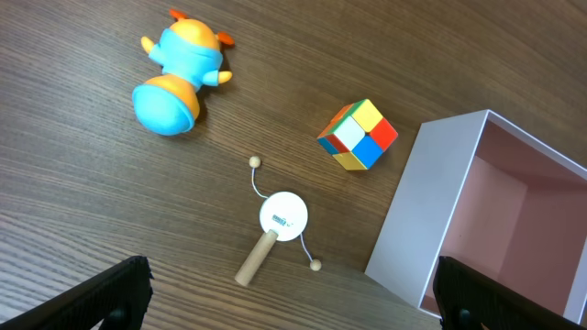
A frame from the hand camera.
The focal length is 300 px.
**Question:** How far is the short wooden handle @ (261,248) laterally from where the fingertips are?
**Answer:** Something like 3.1 cm to the left.

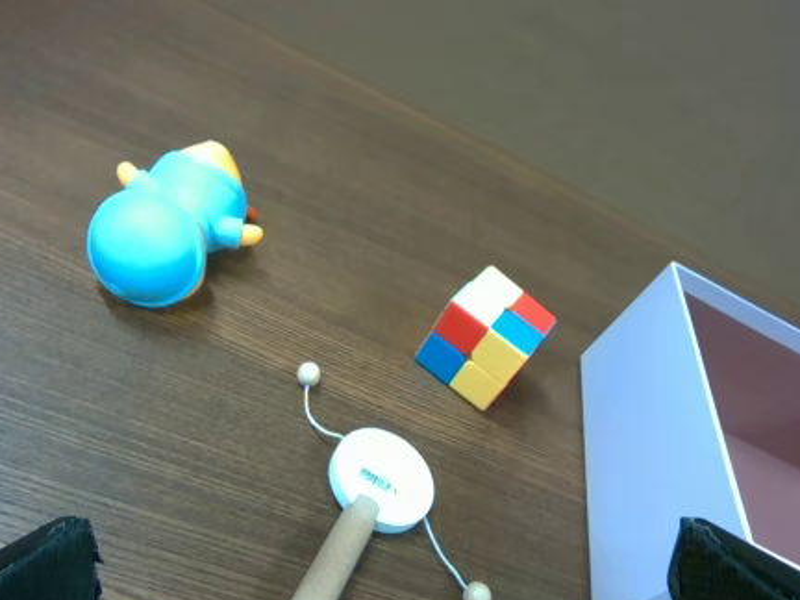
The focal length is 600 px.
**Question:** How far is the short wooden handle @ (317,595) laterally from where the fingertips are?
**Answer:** Something like 2.4 cm to the left.

